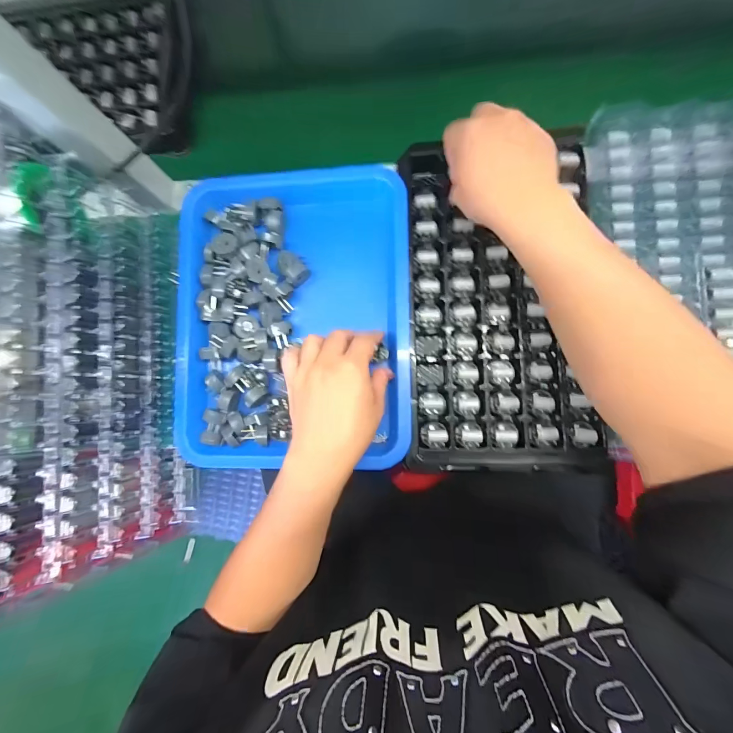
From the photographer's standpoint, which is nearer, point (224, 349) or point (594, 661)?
point (594, 661)

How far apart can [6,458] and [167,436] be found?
5.79 inches

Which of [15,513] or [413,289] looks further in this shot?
[413,289]

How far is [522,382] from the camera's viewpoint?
368 millimetres

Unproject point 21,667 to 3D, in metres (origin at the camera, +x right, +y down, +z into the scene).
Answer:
(-1.287, 1.124, 1.322)

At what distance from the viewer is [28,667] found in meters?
1.326

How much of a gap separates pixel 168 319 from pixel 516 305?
1.275ft

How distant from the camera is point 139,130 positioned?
0.464 meters

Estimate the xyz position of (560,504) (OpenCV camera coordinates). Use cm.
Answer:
(21.5, 15.2, 39.2)

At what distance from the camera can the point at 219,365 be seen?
0.424 metres

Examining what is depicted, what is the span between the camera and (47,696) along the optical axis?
51.94 inches

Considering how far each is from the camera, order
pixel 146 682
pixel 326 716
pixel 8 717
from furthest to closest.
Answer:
pixel 8 717, pixel 146 682, pixel 326 716

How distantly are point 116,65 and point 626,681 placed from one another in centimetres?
79.8

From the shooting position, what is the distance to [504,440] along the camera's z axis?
1.224ft

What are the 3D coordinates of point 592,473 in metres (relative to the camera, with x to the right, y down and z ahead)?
(0.239, 0.113, 0.374)

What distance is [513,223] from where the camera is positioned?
12.27 inches

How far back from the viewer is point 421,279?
0.398 m

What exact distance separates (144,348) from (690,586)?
0.486 metres

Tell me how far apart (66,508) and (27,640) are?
1.760 metres

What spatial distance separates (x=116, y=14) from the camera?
0.472 metres

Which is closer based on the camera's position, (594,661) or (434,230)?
(594,661)

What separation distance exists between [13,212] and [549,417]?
0.502 m

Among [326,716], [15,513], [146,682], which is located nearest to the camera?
[326,716]
